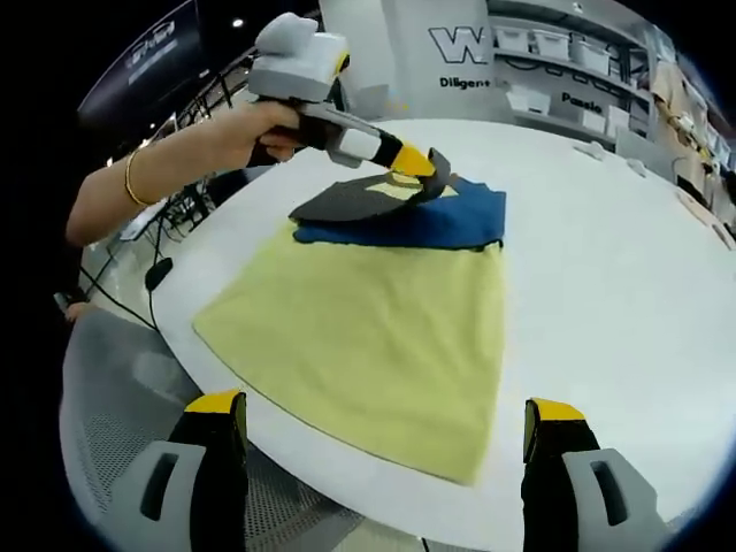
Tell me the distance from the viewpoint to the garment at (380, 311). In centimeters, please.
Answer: 23.2
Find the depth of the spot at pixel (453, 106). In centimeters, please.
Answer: 194.8
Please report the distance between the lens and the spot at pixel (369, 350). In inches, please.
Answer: 8.1
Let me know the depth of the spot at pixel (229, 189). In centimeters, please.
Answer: 211.9
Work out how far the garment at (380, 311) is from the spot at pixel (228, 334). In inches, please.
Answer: 7.3
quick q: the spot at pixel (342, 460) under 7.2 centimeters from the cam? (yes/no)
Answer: No
